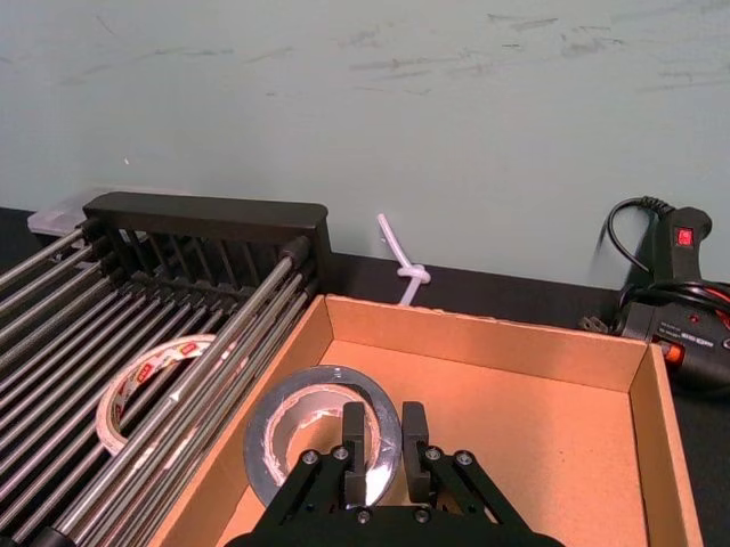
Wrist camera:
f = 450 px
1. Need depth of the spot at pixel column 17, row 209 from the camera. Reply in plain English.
The spot at pixel column 17, row 209 sits about 626mm away.
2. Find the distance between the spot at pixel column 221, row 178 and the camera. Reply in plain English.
About 433mm.
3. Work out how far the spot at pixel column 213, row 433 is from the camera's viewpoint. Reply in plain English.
Around 224mm.
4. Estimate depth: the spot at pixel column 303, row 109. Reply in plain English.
It's roughly 354mm from the lens.
